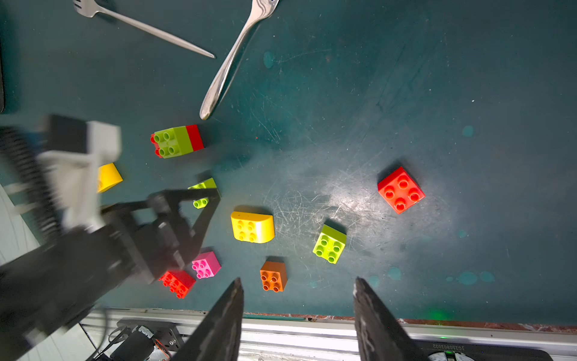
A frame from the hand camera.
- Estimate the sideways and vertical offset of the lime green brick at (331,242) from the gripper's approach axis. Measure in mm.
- 45mm to the right, 85mm down
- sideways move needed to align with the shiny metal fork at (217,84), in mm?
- 93mm to the left
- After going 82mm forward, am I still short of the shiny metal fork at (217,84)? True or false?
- True
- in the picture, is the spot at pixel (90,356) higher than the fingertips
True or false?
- False
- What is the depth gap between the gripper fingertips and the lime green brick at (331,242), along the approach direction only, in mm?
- Roughly 122mm
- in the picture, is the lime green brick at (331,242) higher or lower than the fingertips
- Higher
